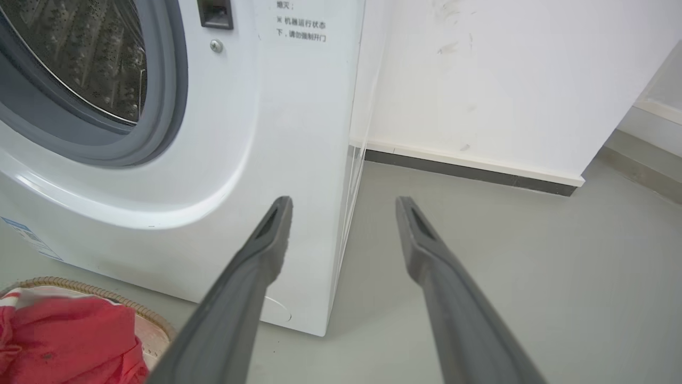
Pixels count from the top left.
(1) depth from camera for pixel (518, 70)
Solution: 0.65 m
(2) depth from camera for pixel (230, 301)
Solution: 0.07 m
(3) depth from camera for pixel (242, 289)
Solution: 0.07 m
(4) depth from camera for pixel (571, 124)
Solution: 0.70 m
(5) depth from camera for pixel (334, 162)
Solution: 0.21 m
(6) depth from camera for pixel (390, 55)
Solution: 0.70 m
